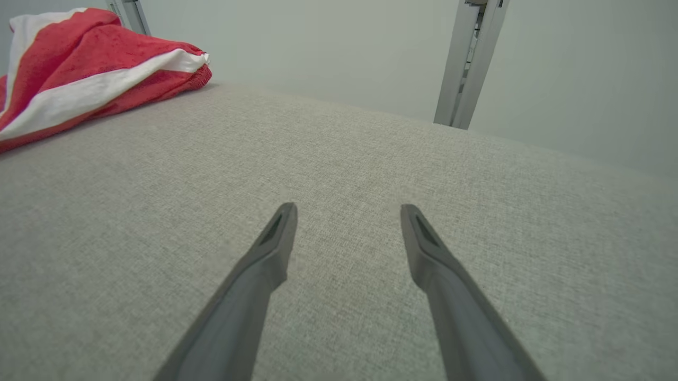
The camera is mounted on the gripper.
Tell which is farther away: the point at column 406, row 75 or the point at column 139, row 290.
Comparing the point at column 139, row 290 and the point at column 406, row 75, the more distant object is the point at column 406, row 75.
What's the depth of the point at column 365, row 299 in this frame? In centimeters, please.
The scene depth at the point at column 365, row 299 is 12.2cm.
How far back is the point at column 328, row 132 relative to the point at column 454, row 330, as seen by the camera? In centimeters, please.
The distance from the camera to the point at column 328, row 132 minus the distance to the point at column 454, row 330 comes out to 19.6cm.
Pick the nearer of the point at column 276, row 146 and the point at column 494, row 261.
Measured from the camera, the closer of the point at column 276, row 146 and the point at column 494, row 261 is the point at column 494, row 261.
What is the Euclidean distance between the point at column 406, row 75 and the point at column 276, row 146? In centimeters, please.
The direct distance between the point at column 406, row 75 and the point at column 276, row 146 works out to 43.0cm.
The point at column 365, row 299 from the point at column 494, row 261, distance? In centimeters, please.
A string stretched from the point at column 365, row 299 to the point at column 494, row 261 would measure 7.2cm.
